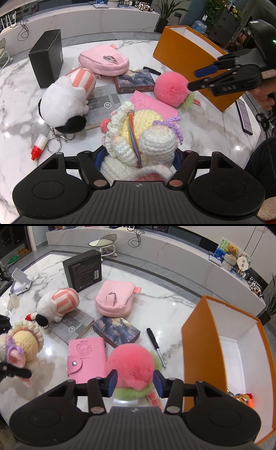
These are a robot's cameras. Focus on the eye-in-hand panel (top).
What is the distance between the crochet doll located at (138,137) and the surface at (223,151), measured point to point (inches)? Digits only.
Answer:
11.1
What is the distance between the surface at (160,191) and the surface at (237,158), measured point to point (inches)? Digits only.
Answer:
14.1
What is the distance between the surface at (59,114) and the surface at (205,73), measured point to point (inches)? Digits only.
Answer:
11.0
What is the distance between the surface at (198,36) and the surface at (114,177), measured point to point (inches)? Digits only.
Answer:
21.9
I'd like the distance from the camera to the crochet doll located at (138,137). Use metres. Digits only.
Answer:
0.106
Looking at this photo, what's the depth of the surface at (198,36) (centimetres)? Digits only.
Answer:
41.2
